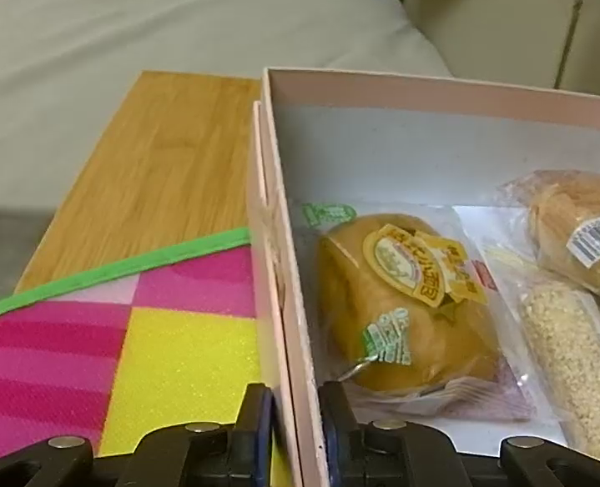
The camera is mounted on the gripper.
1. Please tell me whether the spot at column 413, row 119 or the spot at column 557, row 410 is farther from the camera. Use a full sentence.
From the camera's viewpoint, the farther of the spot at column 413, row 119 and the spot at column 557, row 410 is the spot at column 413, row 119.
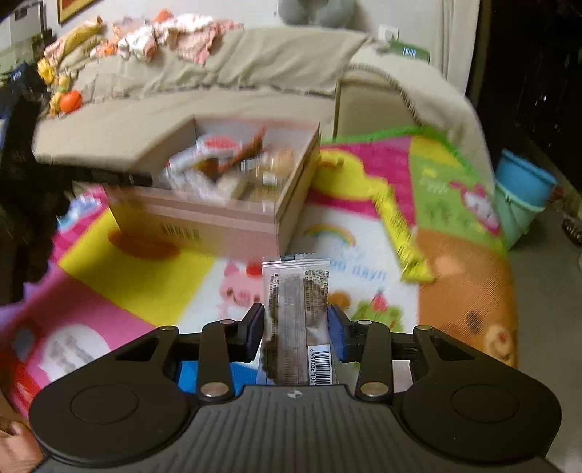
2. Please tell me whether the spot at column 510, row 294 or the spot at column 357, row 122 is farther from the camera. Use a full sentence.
From the camera's viewpoint, the farther of the spot at column 510, row 294 and the spot at column 357, row 122 is the spot at column 357, row 122.
